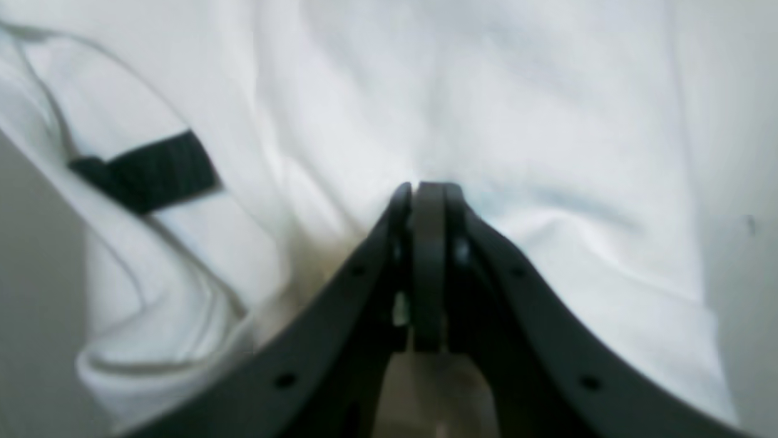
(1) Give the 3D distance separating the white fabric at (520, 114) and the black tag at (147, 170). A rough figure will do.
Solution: 14 cm
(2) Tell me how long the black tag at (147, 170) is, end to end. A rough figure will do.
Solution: 4 cm
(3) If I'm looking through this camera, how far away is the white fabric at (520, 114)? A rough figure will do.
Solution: 13 cm
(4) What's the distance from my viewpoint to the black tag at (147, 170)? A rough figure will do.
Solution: 15 cm
